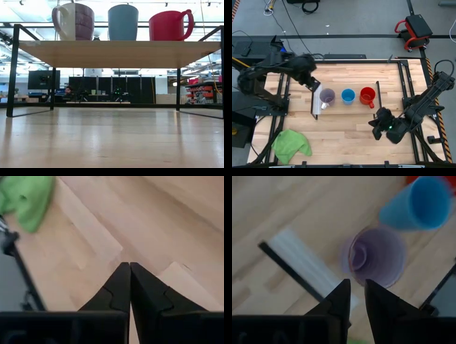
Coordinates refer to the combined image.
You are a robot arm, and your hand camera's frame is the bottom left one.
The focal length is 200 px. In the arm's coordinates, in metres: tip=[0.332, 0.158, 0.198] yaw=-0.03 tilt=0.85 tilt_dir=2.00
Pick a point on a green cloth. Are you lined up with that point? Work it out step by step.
Green cloth: pixel (25, 186)
Where the gripper would land if lowered vertically: (185, 298)
Offset right in the image ≈ -0.327 m
Offset up in the image ≈ 0.261 m
Image right, in the arm's axes = (cos(yaw), sin(yaw)) = (cos(-0.03), sin(-0.03)) = (1.000, -0.030)
Image up, in the arm's axes = (-sin(yaw), cos(yaw)) = (0.030, 1.000)
Move = offset right × image right + offset up × image up = -0.327 × (1.000, -0.030) + 0.261 × (0.030, 1.000) = (-0.319, 0.271) m
New position = tip + move = (0.332, 0.158) + (-0.319, 0.271) = (0.013, 0.429) m
Length of the move = √((-0.319)² + 0.271²) = 0.419 m
Lined up (within 0.02 m)? 0.419 ≥ 0.02, so no
